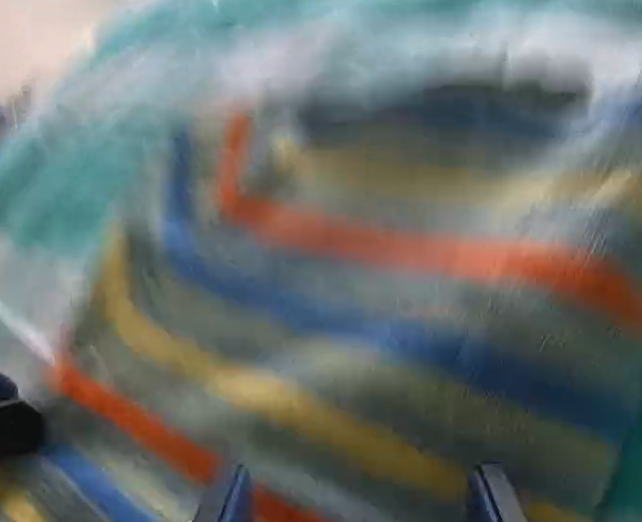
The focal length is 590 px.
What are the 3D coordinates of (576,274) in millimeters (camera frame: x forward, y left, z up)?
(120, -56, -2)

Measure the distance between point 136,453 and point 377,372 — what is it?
0.268 feet

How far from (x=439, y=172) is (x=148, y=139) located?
19.1cm

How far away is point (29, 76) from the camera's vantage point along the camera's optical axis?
1.64 m

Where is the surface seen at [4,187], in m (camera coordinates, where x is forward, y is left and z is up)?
(0.404, 0.242, 0.061)

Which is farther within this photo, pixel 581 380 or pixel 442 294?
pixel 442 294

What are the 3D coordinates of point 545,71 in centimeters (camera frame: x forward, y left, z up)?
(19.7, -8.0, 7.1)

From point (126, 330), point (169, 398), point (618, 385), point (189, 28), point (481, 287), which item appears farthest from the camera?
point (189, 28)

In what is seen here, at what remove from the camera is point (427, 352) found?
13.1 centimetres

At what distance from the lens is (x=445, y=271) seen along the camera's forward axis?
14.6 centimetres

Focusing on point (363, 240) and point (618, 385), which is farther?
point (363, 240)

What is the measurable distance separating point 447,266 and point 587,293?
1.55 inches

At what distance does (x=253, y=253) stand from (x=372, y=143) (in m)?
0.06

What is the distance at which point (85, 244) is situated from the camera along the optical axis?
0.901ft

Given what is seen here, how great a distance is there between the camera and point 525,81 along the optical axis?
190mm

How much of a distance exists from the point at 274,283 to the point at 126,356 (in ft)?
0.19

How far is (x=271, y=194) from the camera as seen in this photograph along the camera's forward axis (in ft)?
0.69

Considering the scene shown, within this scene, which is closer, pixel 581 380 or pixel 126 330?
pixel 581 380

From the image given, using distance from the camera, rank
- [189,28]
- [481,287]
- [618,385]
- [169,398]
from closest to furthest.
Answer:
[618,385] < [481,287] < [169,398] < [189,28]

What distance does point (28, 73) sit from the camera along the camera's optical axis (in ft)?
5.37

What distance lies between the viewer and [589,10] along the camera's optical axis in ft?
0.70

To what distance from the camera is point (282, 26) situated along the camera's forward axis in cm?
32.7
